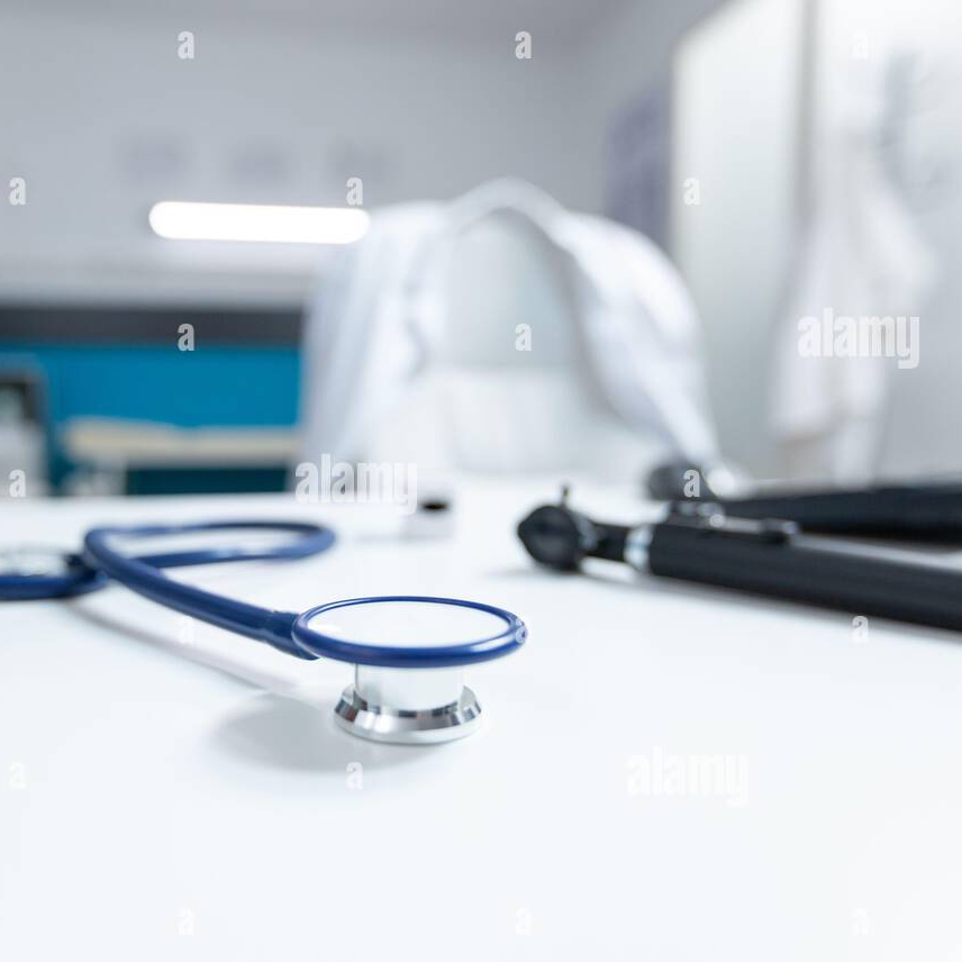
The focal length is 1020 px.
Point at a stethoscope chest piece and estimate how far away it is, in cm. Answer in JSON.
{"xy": [409, 661], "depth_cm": 20.3}
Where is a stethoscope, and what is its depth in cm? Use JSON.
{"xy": [330, 631], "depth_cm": 21.9}
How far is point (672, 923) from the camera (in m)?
0.16
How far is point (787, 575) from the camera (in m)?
0.32
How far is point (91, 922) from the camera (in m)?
0.16
